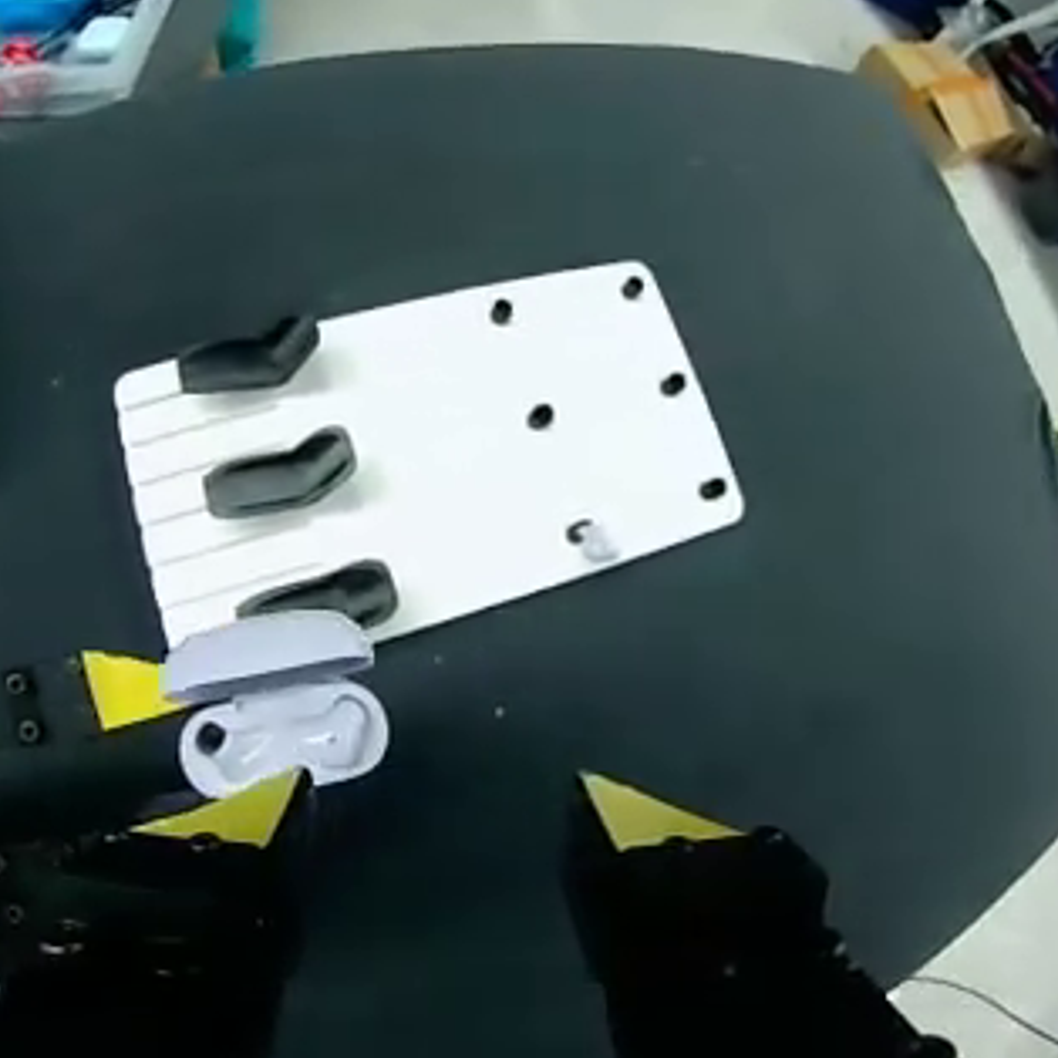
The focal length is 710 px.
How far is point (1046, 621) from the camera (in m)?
0.40
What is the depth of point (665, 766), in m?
0.34
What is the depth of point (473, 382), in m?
0.35
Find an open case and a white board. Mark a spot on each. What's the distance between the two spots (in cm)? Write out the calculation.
Open case: at (277, 702), depth ≈ 15.7 cm
White board: at (496, 389), depth ≈ 35.5 cm
Offset across the image ≈ 12.5 cm
Depth offset = 35.5 - 15.7 = 19.8 cm
Straight-line distance = √(offset across the image² + depth offset²) = √(12.5² + 19.8²) = 23.4 cm
